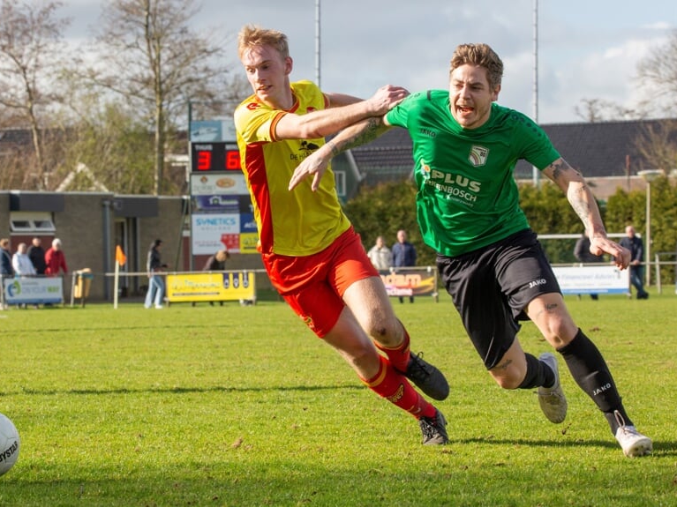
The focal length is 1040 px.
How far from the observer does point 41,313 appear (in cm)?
2482

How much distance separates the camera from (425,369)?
20.6 ft

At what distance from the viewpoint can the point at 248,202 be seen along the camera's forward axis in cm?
3350

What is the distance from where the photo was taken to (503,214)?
5978 mm

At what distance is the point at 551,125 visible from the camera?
66367 mm

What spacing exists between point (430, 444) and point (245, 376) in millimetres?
4118

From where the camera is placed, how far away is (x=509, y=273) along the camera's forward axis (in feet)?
18.9

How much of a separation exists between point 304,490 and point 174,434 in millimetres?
1938

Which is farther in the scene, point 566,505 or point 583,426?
point 583,426

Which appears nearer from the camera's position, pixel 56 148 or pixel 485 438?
pixel 485 438

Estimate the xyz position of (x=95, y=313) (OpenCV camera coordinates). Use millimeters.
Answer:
(-5685, 1406, 24179)

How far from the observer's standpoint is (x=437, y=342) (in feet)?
45.2

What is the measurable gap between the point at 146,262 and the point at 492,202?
3806 cm

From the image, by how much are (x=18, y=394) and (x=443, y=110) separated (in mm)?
4759

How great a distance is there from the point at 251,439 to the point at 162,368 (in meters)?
4.77

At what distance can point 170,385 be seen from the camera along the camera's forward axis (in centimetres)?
925

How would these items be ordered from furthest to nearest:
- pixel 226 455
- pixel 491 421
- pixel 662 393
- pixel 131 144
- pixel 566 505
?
pixel 131 144
pixel 662 393
pixel 491 421
pixel 226 455
pixel 566 505

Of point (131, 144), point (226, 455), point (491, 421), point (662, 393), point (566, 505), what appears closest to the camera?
point (566, 505)

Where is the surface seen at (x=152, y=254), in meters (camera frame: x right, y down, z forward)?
(-5.17, 0.02, 28.67)

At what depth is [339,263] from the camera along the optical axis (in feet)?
20.1

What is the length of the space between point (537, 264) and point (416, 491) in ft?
5.23

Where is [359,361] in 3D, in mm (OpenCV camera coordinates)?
(126, 640, 6154)

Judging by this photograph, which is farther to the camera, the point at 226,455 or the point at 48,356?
the point at 48,356
